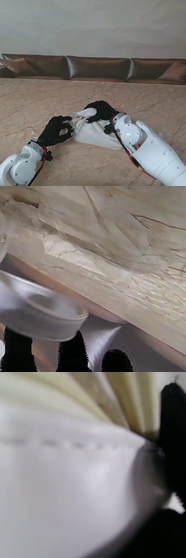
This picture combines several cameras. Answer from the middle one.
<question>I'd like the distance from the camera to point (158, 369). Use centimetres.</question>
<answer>It's about 52 cm away.</answer>
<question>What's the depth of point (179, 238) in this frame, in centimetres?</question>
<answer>Looks like 16 cm.</answer>
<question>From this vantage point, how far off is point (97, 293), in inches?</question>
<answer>18 in or so.</answer>
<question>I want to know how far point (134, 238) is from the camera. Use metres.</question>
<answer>About 0.18 m.</answer>
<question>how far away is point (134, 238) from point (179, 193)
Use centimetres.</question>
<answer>The distance is about 6 cm.</answer>
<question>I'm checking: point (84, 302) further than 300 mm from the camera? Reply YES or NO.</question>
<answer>YES</answer>
